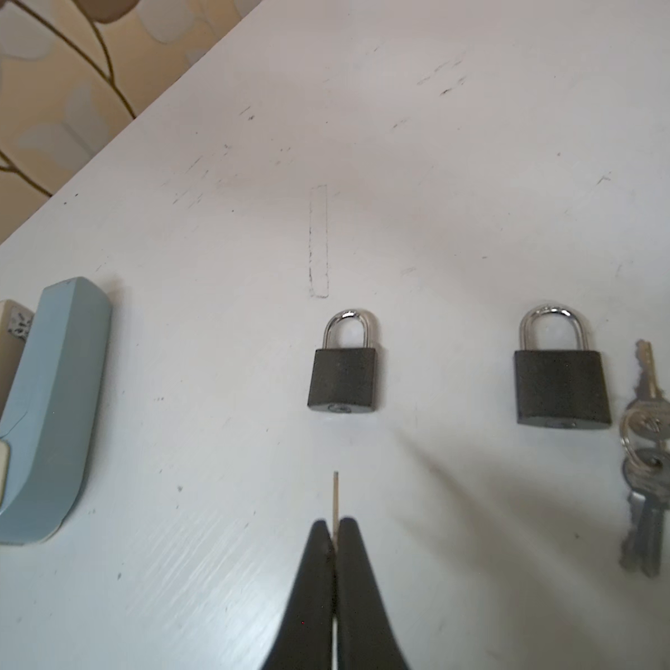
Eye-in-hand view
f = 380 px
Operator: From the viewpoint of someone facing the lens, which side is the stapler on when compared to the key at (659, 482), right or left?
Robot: Right
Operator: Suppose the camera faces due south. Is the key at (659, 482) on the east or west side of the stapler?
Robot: West
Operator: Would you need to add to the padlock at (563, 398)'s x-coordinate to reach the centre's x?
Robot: No
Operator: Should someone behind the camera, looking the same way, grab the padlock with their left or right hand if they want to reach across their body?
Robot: Left
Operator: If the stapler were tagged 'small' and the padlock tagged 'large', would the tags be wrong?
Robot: Yes
